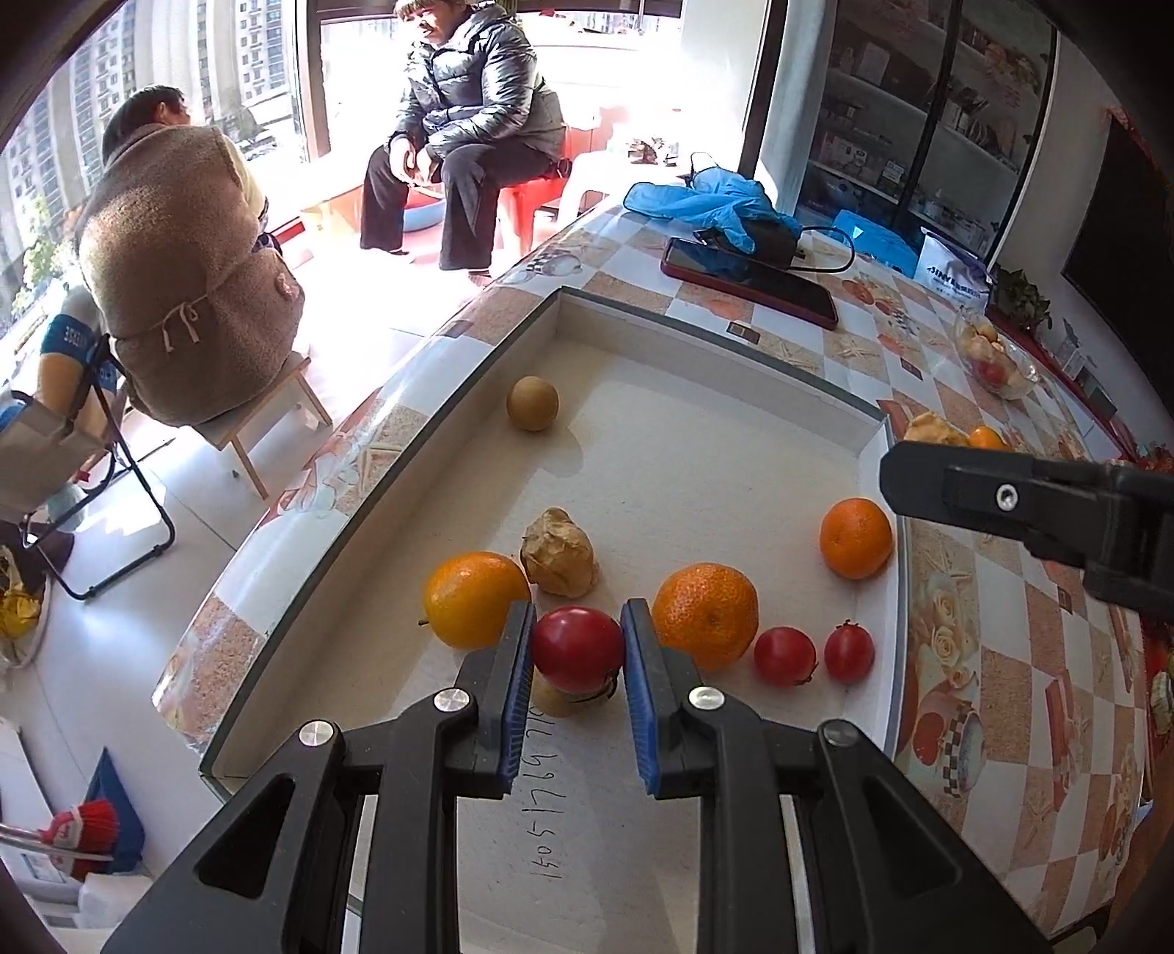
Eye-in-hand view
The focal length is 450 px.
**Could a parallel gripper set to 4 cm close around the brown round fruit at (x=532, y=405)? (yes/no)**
yes

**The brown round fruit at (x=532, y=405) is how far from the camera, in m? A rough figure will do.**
around 0.20 m

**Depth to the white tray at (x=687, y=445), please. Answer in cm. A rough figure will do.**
around 22 cm

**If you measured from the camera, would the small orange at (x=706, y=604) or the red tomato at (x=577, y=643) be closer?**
the red tomato

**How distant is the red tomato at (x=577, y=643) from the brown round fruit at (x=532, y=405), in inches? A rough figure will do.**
around 5 in

